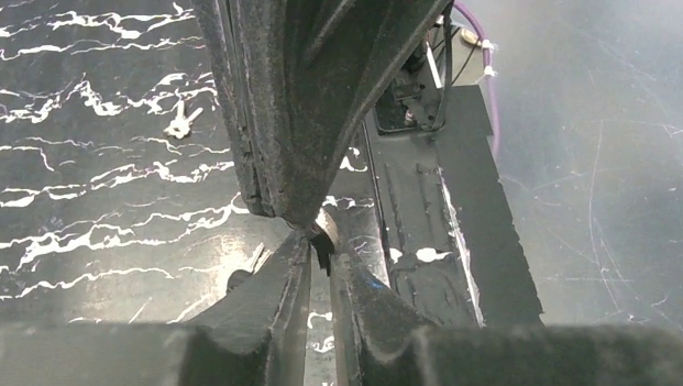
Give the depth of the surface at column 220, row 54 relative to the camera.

About 0.094 m.

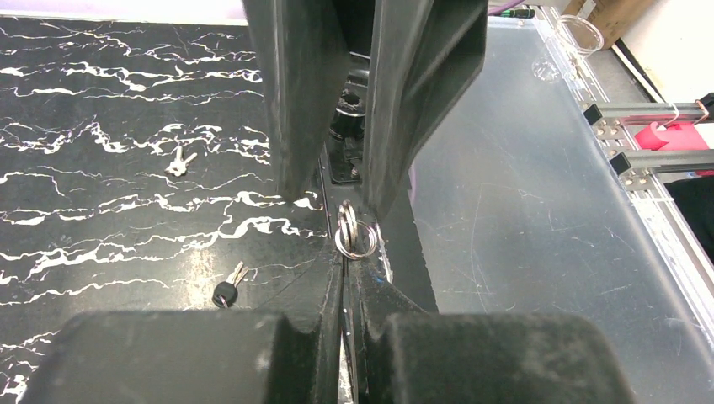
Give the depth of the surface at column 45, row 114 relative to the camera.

About 0.477 m.

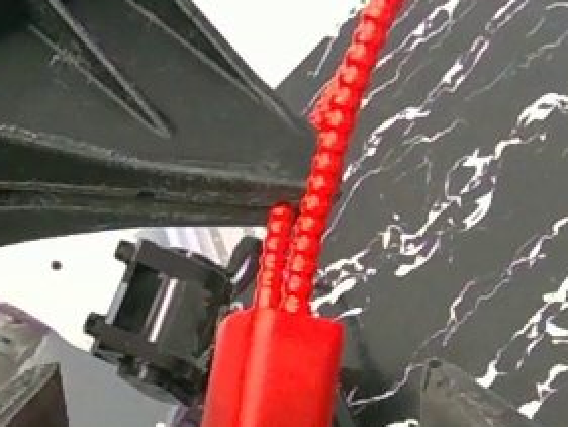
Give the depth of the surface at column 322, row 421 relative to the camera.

About 0.147 m.

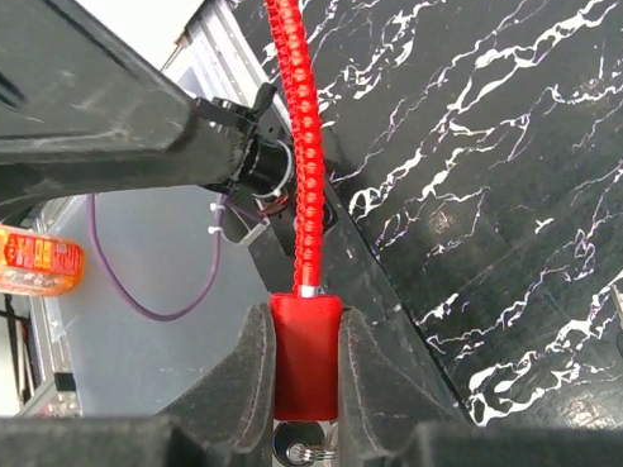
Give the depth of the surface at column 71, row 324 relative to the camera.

About 0.837 m.

